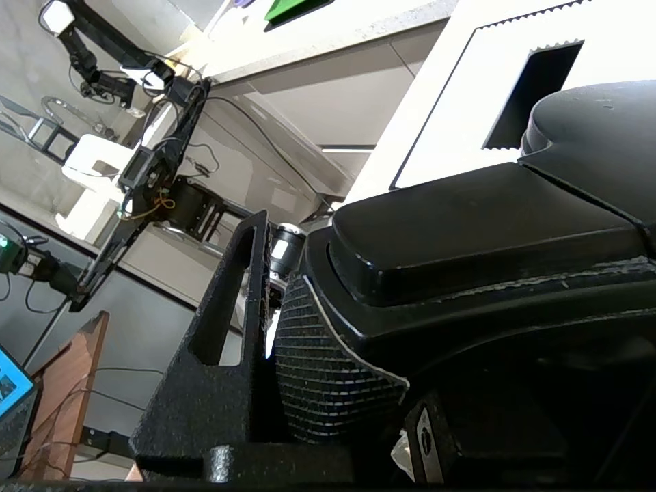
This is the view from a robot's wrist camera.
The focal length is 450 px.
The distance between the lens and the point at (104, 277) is 126 centimeters.
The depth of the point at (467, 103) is 29 centimeters.
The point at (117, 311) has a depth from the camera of 157 centimeters.
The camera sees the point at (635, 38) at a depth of 23 centimeters.
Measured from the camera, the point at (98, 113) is 180 centimeters away.
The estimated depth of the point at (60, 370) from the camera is 110 centimeters.
